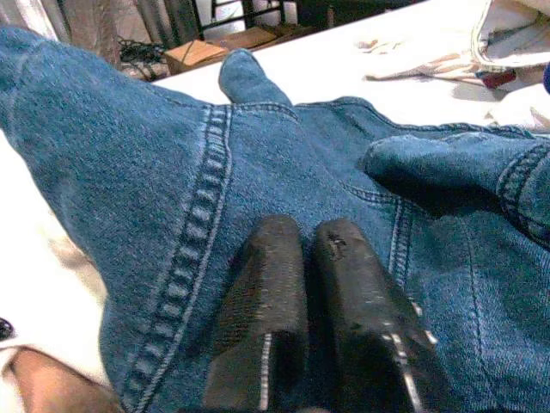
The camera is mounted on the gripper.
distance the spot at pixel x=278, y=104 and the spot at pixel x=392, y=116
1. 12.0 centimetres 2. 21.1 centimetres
2
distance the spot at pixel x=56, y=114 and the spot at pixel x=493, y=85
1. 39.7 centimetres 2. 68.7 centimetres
1
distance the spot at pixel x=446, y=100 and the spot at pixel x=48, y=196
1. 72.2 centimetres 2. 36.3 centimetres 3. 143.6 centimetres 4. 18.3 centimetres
2
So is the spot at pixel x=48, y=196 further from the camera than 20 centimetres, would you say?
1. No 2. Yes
1
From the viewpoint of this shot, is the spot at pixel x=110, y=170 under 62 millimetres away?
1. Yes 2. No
2
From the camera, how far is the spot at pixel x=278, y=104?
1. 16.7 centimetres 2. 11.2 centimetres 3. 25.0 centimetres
1
